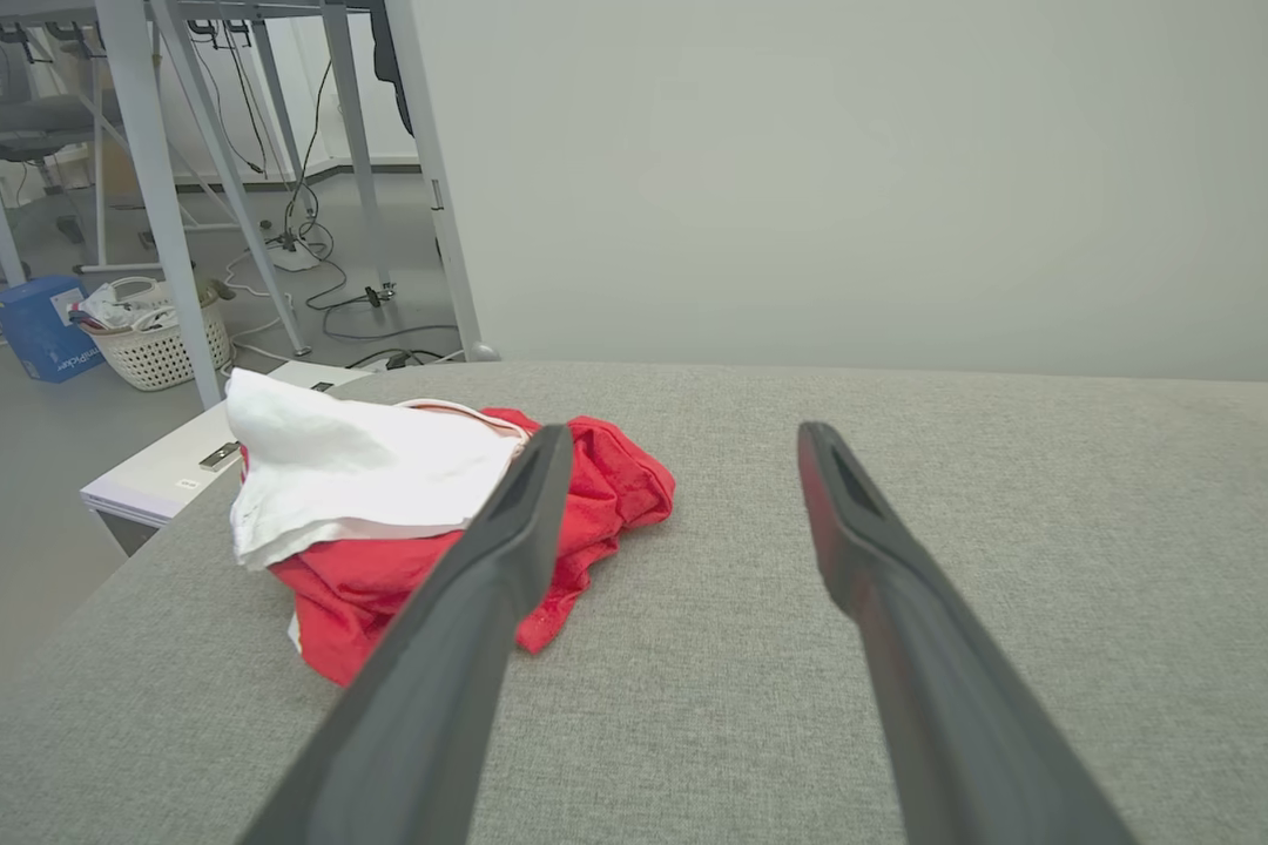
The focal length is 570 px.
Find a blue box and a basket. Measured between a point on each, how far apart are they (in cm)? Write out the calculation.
Blue box: pixel (54, 347), depth ~ 117.7 cm
Basket: pixel (142, 353), depth ~ 111.5 cm
Difference in the image plane ~ 27.1 cm
Depth difference = 117.7 - 111.5 = 6.2 cm
Total distance = sqrt(difference in the image plane**2 + depth difference**2) = sqrt(27.1**2 + 6.2**2) = 27.8 cm
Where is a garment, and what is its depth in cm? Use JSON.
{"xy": [351, 579], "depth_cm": 22.1}
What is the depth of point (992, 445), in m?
0.357
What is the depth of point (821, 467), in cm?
9.2
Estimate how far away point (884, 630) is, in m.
0.070
